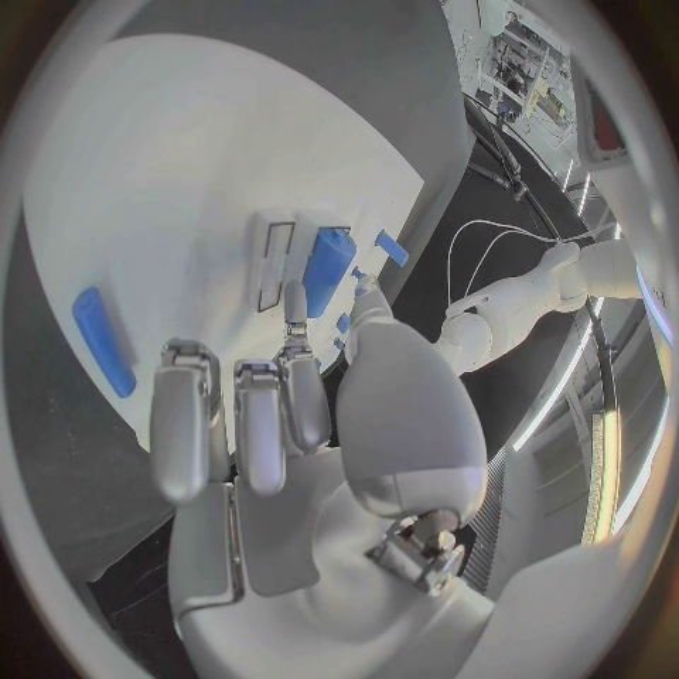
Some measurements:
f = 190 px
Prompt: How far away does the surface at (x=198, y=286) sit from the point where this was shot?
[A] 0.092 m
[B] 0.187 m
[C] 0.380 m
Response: [A]

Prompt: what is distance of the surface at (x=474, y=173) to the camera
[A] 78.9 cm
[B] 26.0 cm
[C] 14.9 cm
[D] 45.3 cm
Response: [D]

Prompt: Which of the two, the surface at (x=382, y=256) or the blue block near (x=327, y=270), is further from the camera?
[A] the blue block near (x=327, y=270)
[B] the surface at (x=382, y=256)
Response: [B]

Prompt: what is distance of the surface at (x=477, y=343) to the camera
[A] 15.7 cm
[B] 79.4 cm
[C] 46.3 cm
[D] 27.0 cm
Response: [D]

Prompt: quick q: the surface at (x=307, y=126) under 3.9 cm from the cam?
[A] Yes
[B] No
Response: [B]

